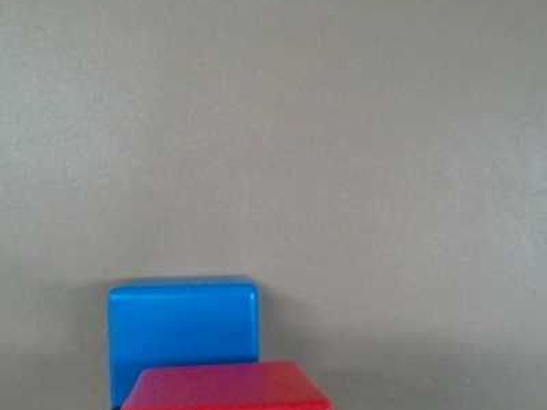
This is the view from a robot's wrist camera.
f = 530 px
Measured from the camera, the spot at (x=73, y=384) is 21 centimetres away.
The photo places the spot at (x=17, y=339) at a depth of 21 centimetres.
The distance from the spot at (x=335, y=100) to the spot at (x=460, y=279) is 10 centimetres.
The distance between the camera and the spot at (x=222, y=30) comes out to 23 centimetres.
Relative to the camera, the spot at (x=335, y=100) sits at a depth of 23 centimetres.
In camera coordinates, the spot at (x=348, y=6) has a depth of 23 centimetres.
